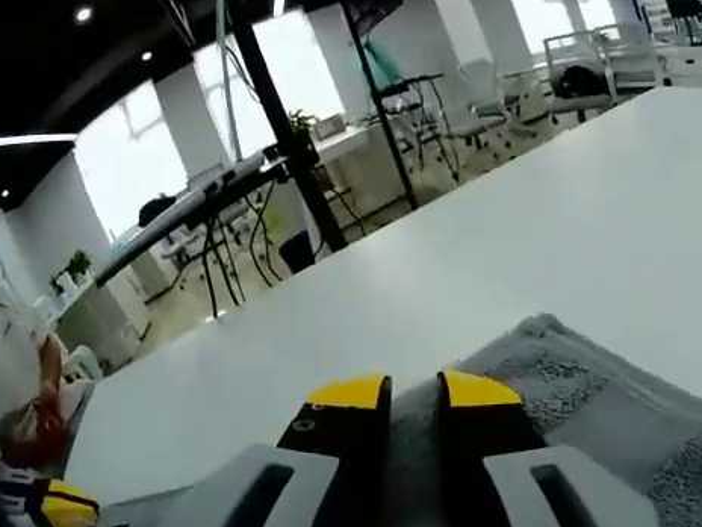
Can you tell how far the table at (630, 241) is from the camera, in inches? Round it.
6

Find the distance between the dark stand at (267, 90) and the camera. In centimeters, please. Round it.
47

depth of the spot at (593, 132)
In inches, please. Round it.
13

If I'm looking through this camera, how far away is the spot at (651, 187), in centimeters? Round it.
17

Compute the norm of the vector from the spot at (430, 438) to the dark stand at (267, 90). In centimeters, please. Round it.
53

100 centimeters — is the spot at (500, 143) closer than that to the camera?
no

